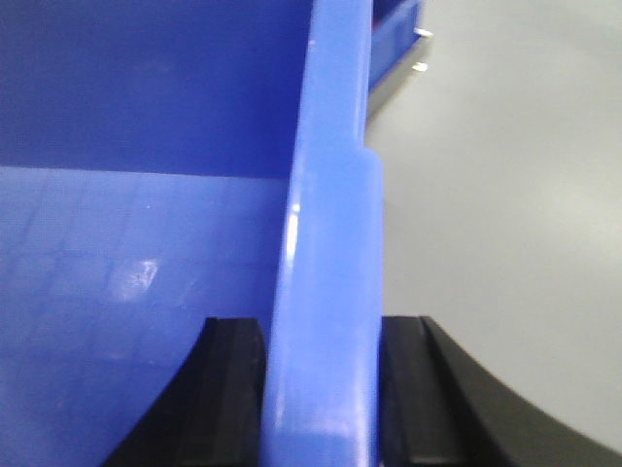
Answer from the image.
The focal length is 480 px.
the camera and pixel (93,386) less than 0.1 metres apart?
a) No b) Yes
a)
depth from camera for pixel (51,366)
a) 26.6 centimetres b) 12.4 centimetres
a)
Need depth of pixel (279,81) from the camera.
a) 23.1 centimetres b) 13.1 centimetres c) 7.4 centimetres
a)
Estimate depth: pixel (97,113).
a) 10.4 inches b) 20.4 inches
a)
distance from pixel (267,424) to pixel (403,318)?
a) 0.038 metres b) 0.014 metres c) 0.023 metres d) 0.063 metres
a)
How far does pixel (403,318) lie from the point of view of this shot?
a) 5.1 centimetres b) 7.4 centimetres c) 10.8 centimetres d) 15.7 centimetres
c)
